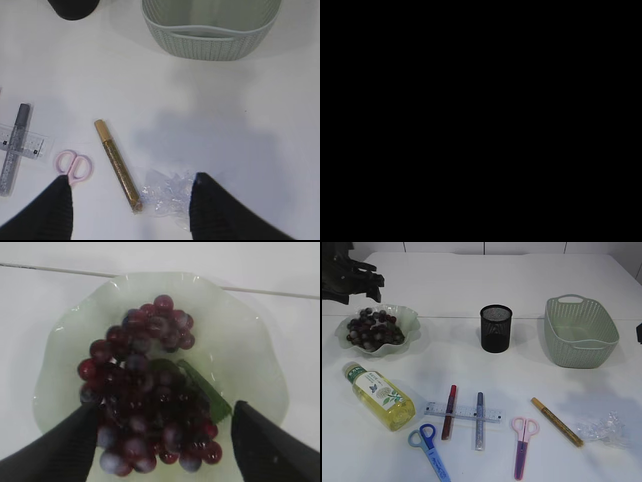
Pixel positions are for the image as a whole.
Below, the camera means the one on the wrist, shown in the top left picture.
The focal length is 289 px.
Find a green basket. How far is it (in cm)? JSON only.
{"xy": [211, 17], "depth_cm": 40.2}
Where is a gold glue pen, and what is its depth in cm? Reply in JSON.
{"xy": [117, 165], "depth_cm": 36.5}
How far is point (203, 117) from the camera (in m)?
0.371
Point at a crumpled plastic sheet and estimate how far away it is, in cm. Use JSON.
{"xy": [168, 194], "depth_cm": 35.4}
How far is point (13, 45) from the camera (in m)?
0.470
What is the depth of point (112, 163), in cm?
37.0
